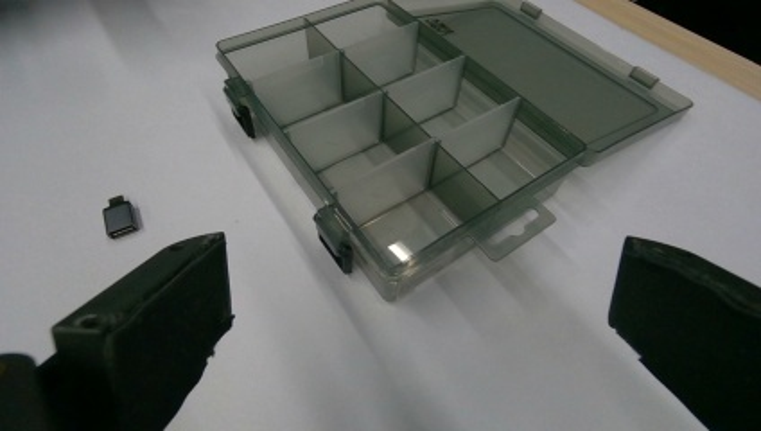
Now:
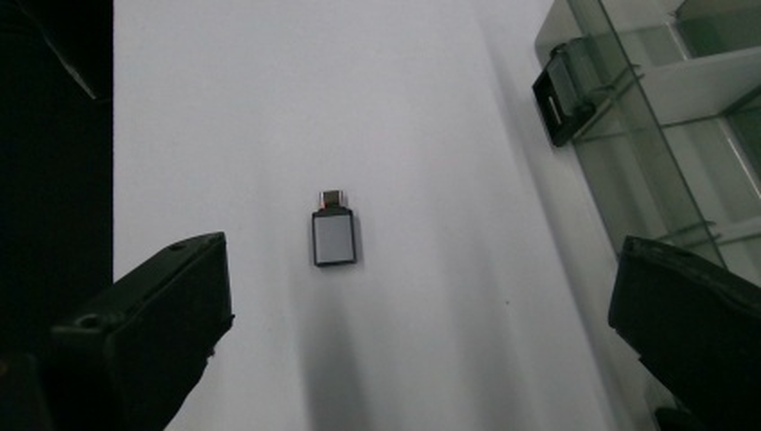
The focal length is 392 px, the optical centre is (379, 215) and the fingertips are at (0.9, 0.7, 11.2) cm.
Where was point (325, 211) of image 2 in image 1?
[112, 206]
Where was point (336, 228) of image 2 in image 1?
[119, 212]
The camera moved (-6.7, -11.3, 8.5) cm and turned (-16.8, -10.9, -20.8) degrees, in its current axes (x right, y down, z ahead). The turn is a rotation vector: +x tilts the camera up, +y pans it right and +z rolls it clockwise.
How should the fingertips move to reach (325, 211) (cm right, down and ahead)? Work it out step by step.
Match in image 1: (112, 206)
Lens distortion: small
Corrected for the turn = (112, 206) rotated by (16.8, 10.9, 20.8) degrees = (232, 14)
Disparity in y = 14 - 211 = -197 px
Pixels from centre = 14 - 215 = -201 px
Depth = (focal length * move down - pixels from centre * move ahead) / disparity = (392 * (-11.3) - (-201) * 8.5) / (-197) = (-4429.6 - (-1708.5)) / (-197) = -2721.1 / (-197) = 13.8 cm
Right of the camera = (x - centre x) * depth / focal length = (325 - 379) * 13.8 / 392 = -1.9 cm
Down from the camera = (y - centre y) * depth / focal length = (211 - 215) * 13.8 / 392 = -0.1 cm
Offset = (right, down, depth) - fingertips = (-1.9, -0.1, 13.8) - (0.9, 0.7, 11.2) = (-2.8, -0.8, 2.6) cm
Would the fingertips close on that exact spot? no
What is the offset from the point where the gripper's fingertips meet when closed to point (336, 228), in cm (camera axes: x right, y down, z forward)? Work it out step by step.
Match in image 1: (119, 212)
Lens distortion: small
Corrected for the turn = (119, 212) rotated by (16.8, 10.9, 20.8) degrees = (237, 23)
Disparity in y = 23 - 228 = -205 px
Pixels from centre = 23 - 215 = -192 px
Depth = (focal length * move down - pixels from centre * move ahead) / disparity = (392 * (-11.3) - (-192) * 8.5) / (-205) = (-4429.6 - (-1632)) / (-205) = -2797.6 / (-205) = 13.6 cm
Right of the camera = (x - centre x) * depth / focal length = (336 - 379) * 13.6 / 392 = -1.5 cm
Down from the camera = (y - centre y) * depth / focal length = (228 - 215) * 13.6 / 392 = 0.5 cm
Offset = (right, down, depth) - fingertips = (-1.5, 0.5, 13.6) - (0.9, 0.7, 11.2) = (-2.4, -0.2, 2.4) cm
Would the fingertips close on that exact spot? no
